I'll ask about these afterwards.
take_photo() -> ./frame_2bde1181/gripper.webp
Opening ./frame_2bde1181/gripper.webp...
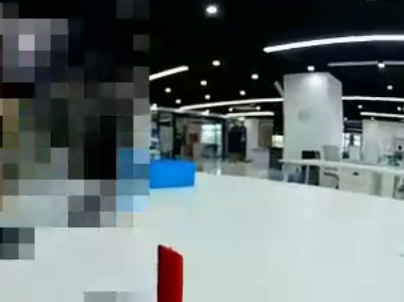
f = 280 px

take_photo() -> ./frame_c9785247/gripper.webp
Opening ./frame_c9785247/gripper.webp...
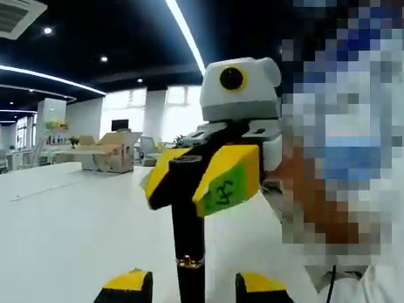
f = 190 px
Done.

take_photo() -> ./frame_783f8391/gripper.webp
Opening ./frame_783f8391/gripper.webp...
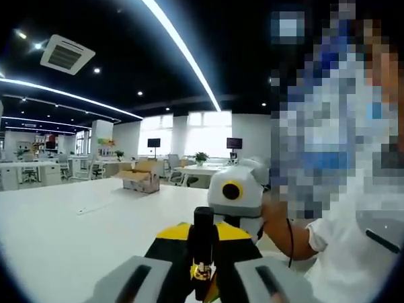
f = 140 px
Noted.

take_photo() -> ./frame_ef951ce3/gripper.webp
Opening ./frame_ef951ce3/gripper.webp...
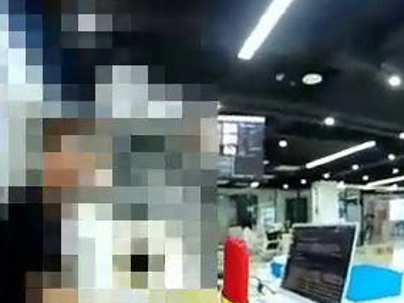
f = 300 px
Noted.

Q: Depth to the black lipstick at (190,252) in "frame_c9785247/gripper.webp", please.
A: 0.08 m
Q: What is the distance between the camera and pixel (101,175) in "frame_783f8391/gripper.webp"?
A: 3.68 m
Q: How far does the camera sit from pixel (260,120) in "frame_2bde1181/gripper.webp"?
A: 6.01 m
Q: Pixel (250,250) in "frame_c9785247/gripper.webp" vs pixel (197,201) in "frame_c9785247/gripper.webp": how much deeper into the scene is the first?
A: 0.14 m
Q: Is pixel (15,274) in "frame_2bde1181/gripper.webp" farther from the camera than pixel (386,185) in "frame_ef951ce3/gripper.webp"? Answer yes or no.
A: no
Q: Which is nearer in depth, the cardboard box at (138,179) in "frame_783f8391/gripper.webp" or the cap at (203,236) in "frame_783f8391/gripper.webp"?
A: the cap
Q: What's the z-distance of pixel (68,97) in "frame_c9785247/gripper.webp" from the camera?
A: 4.71 m
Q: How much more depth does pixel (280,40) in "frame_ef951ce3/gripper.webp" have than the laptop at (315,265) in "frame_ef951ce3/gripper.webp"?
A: 2.05 m
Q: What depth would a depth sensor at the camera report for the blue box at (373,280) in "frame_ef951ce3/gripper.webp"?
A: 0.80 m
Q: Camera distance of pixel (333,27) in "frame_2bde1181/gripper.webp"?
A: 3.61 m
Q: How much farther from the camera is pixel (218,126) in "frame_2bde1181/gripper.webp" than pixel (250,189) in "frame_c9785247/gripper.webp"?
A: 5.67 m
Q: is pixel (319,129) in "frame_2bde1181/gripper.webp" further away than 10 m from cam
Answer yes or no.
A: no
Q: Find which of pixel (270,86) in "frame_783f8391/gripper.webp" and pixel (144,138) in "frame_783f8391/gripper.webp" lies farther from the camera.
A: pixel (144,138) in "frame_783f8391/gripper.webp"
